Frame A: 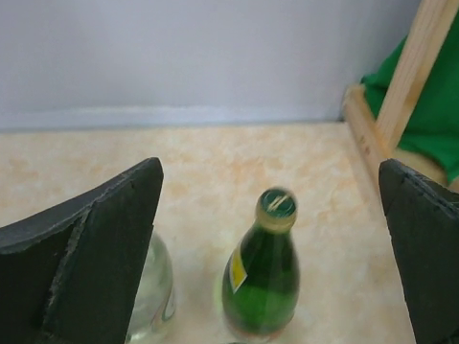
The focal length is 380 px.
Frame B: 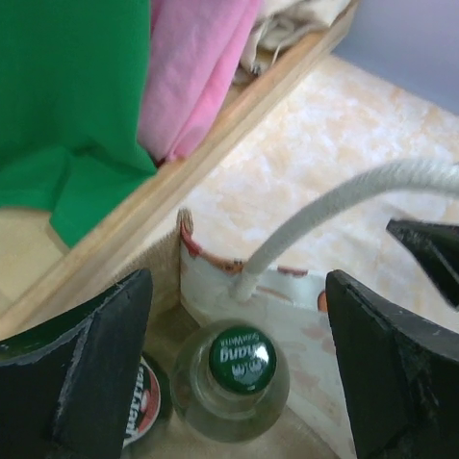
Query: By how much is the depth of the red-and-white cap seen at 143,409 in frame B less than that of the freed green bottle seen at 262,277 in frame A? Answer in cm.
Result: 9.9 centimeters
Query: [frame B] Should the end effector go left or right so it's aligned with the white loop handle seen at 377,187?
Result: Right
